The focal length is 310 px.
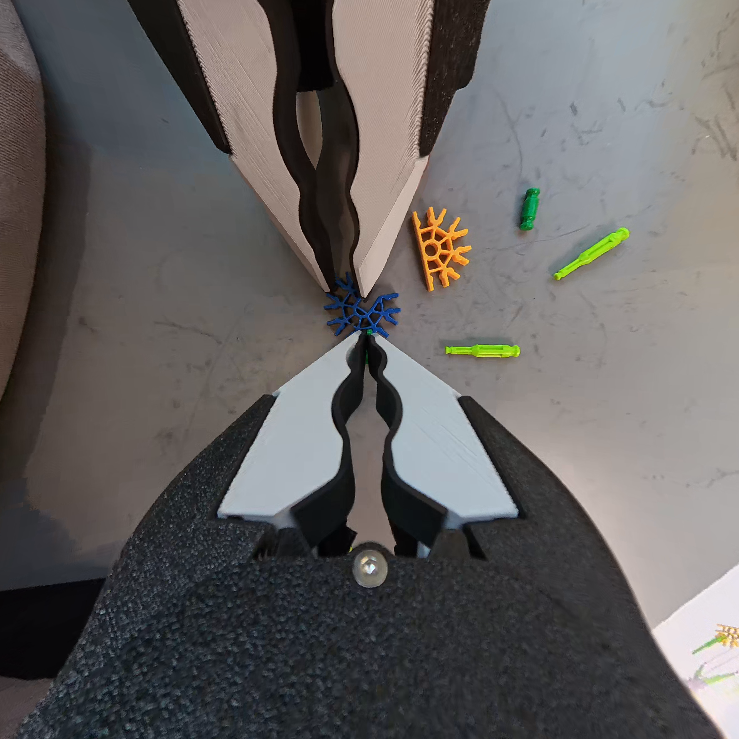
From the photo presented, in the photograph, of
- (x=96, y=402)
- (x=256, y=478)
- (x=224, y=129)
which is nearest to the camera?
(x=256, y=478)

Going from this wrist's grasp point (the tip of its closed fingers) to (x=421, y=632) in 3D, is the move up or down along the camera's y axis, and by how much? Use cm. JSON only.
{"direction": "down", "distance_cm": 5.2}

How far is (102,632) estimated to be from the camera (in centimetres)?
4.7

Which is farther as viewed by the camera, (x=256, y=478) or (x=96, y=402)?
(x=96, y=402)

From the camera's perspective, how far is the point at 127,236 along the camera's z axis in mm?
153

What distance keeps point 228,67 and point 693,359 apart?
0.24m

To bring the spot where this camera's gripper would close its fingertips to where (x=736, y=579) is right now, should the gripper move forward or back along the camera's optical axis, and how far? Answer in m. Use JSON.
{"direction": "forward", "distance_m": 0.032}

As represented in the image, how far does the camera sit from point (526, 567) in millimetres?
56

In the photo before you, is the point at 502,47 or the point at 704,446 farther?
the point at 704,446

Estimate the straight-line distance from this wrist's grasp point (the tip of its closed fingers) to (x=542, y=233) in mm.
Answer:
100

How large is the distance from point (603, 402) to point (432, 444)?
14.0 centimetres

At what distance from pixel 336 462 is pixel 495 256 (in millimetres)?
133

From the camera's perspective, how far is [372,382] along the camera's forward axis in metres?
0.17

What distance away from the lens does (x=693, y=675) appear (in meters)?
0.19

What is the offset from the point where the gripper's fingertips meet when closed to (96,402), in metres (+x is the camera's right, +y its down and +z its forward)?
(-0.148, 0.032, 0.015)

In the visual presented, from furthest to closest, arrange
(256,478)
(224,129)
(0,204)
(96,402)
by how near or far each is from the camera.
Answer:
(96,402), (0,204), (224,129), (256,478)

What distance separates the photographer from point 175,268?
0.512 ft

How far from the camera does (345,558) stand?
2.12 inches

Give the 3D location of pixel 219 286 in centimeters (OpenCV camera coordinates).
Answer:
(-7.6, -4.2, 15.8)

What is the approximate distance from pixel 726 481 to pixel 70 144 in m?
0.38

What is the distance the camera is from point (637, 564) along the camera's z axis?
0.603 ft

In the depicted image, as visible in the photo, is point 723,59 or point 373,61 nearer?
point 373,61

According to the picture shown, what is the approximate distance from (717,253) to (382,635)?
224mm

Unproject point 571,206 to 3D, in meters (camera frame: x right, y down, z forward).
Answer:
(0.098, -0.079, 0.151)

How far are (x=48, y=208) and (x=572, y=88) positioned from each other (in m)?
0.26

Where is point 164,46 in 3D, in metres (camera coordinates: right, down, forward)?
(-0.056, -0.089, 0.085)

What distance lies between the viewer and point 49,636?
6.72 inches
